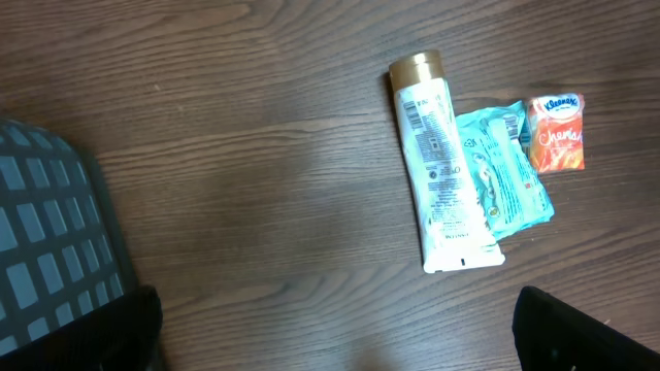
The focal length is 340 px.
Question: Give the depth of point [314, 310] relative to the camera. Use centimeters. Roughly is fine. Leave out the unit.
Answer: 35

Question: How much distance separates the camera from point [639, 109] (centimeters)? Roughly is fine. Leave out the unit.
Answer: 35

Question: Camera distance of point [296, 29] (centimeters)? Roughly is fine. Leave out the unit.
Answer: 33

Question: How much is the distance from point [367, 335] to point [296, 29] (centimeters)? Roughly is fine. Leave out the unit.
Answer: 33

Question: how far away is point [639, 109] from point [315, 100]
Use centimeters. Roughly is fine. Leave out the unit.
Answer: 34

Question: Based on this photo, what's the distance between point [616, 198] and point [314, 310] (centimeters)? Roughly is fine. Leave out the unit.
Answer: 34

